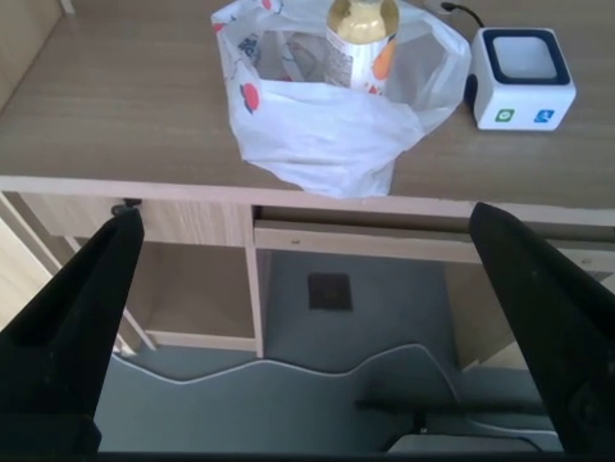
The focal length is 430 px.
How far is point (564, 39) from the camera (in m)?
0.614
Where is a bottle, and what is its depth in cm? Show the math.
Position in the image: (363, 19)
Edge pixels: (327, 40), (395, 48)
Size in pixels = √((395 − 327)² + (48 − 40)²) = 68 px
Real size ≈ 6.6 cm
Distance from the camera = focal length × real size ÷ size in pixels = 430 × 6.6 ÷ 68 = 41.7 cm
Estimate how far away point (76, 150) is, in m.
0.489
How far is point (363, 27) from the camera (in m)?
0.393
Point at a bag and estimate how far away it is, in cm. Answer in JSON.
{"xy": [323, 134], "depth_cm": 40.4}
